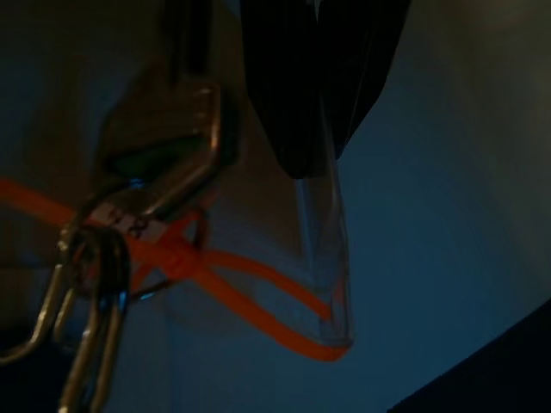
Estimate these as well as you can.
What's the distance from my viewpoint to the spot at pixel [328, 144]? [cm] Estimated at 8.0 centimetres.
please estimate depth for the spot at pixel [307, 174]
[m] Roughly 0.088 metres.
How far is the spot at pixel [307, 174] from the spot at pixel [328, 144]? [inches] Approximately 0.4 inches.
